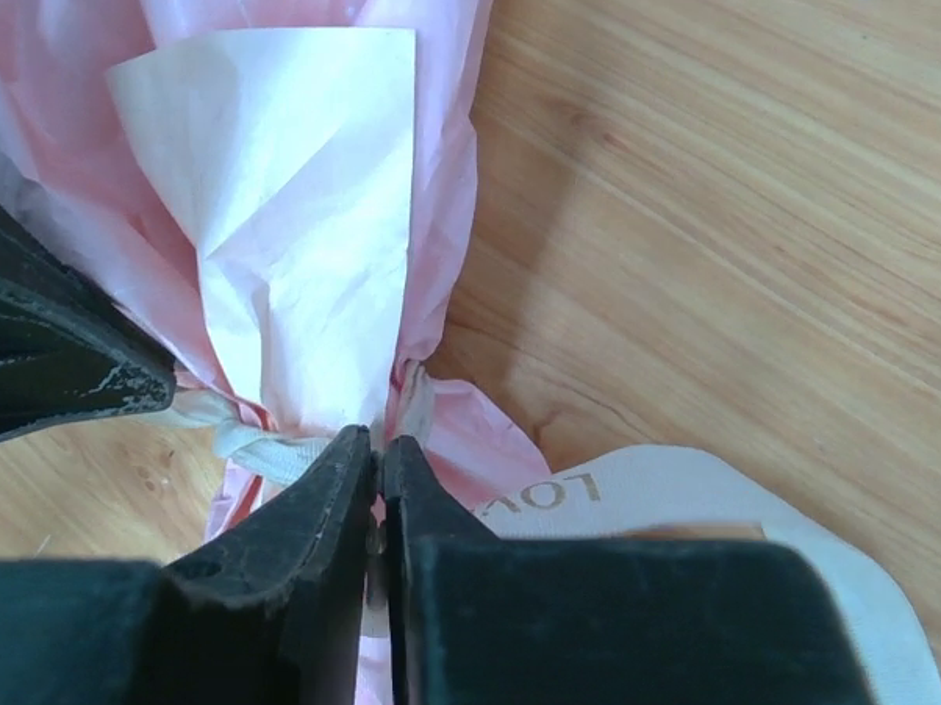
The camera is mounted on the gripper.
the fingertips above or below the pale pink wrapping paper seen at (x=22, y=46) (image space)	Below
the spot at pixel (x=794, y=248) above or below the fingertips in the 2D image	Above
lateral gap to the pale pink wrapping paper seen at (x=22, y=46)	Left by 9 cm
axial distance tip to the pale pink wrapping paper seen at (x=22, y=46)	8 cm
